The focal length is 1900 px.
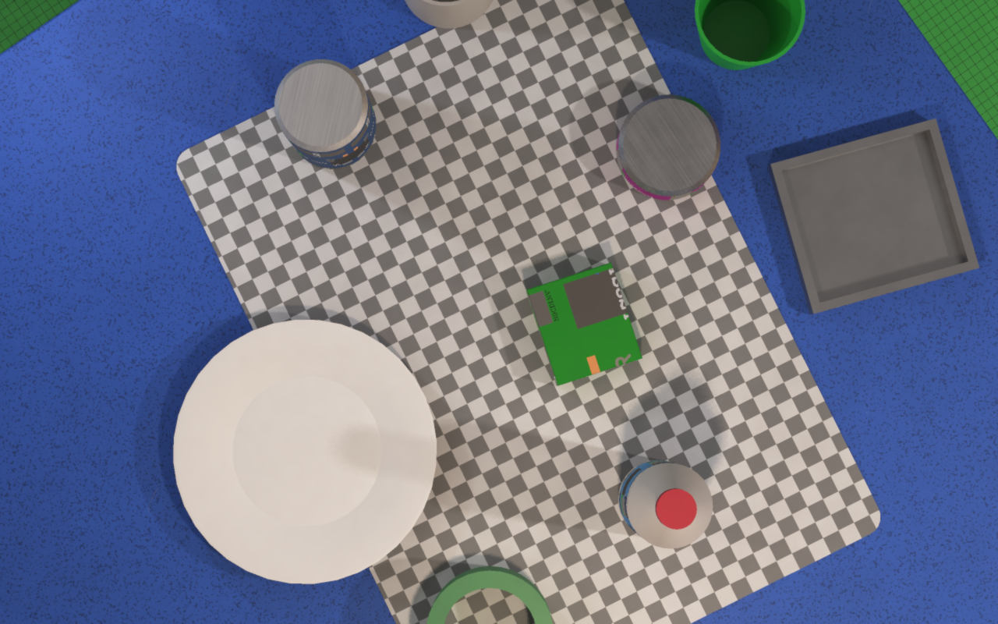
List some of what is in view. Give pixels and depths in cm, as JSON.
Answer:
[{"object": "can", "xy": [668, 147], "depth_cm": 156.7}]

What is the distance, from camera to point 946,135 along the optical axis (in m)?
1.604

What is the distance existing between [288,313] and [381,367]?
9.3 cm

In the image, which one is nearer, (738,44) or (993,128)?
(738,44)

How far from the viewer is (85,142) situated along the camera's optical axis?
160.5 centimetres

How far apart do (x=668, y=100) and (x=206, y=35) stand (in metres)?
0.395

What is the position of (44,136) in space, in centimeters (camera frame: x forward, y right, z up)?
(160.5, -38.5, 14.9)

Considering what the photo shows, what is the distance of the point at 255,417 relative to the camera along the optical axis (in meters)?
1.586

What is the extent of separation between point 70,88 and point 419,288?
342 mm

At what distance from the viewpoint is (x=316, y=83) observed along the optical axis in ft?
4.905

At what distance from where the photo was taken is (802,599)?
158.2 cm

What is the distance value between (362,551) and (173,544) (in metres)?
0.160

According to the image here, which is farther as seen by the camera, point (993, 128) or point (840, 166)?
point (993, 128)

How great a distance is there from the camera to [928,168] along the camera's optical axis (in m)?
1.600

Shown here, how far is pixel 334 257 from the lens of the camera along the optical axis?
5.241 ft

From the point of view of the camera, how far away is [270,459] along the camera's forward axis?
1.584 m

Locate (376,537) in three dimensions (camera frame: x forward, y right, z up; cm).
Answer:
(156.8, -10.1, -18.7)
